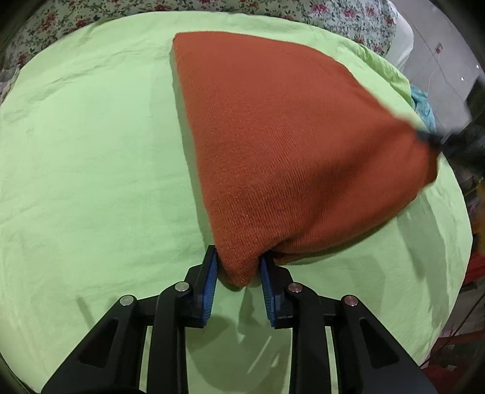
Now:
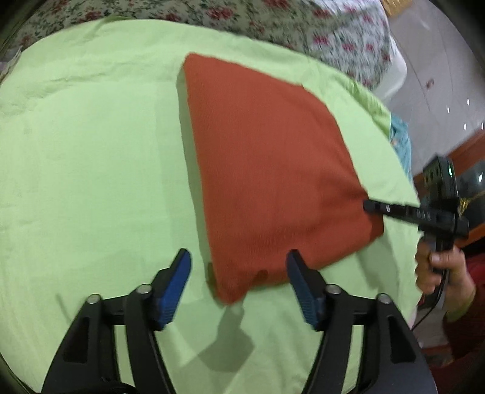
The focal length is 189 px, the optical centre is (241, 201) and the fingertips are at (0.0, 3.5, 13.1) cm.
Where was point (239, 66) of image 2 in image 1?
[231, 34]
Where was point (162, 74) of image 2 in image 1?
[157, 54]
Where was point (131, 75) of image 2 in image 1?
[125, 61]
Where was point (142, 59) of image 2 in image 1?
[135, 46]
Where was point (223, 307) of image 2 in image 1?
[239, 289]
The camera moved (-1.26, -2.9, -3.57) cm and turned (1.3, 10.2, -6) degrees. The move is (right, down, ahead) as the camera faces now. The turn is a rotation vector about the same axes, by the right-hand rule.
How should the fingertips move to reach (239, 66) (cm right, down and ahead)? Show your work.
Same point in image 1: (231, 34)
Lens distortion: too large to triangulate
Depth by eye ≈ 20.5 cm
Right of the camera ≈ -0.3 cm
Down from the camera ≈ -18.1 cm
Offset = (right, down, depth) - fingertips = (-0.3, -18.1, 20.5) - (0.0, 3.5, 13.1) = (-0.3, -21.6, 7.4) cm
Between the fingers? no
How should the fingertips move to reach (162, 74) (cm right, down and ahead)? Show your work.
Same point in image 1: (157, 54)
Lens distortion: too large to triangulate
Depth by eye ≈ 17.7 cm
Right of the camera ≈ -9.6 cm
Down from the camera ≈ -15.7 cm
Offset = (right, down, depth) - fingertips = (-9.6, -15.7, 17.7) - (0.0, 3.5, 13.1) = (-9.6, -19.2, 4.6) cm
Between the fingers? no
